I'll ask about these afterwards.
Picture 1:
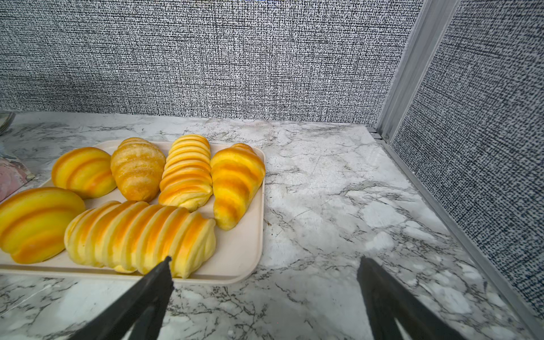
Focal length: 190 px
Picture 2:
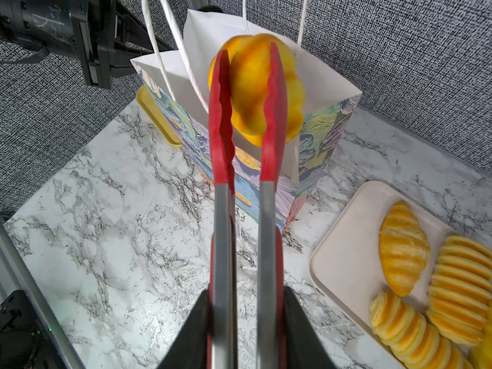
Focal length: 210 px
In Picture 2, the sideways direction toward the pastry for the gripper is right.
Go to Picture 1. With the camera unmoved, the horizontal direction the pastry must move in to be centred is right.
